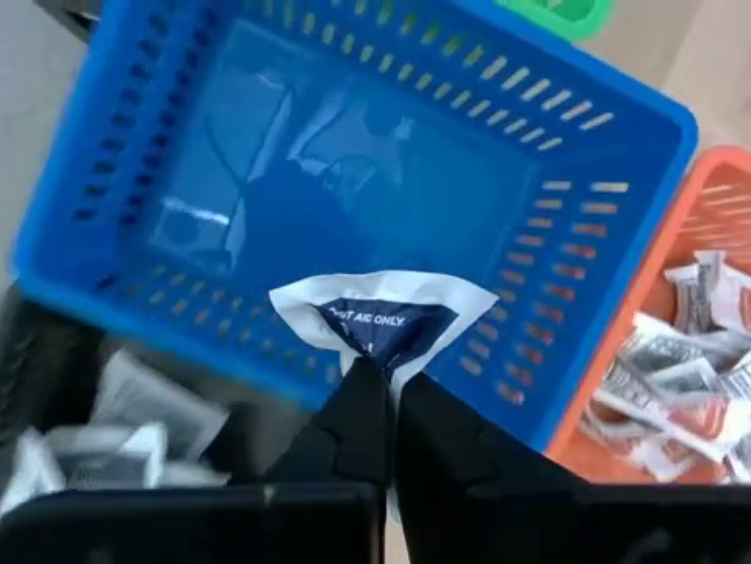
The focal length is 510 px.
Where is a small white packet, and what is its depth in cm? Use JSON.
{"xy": [363, 328], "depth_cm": 10.2}
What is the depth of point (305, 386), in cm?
13.8
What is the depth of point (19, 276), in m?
0.125
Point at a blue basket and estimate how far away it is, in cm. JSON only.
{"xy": [304, 138], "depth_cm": 18.1}
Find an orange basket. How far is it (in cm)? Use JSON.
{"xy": [745, 210], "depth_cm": 15.5}
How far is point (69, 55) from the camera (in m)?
0.174
